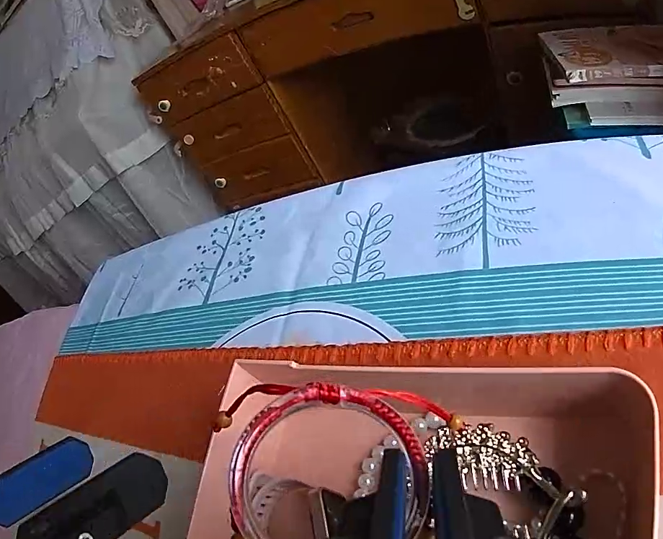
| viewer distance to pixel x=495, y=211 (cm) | 25.9 |
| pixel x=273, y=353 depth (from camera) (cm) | 26.2 |
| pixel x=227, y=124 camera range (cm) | 109.2 |
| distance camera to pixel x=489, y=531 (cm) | 7.4 |
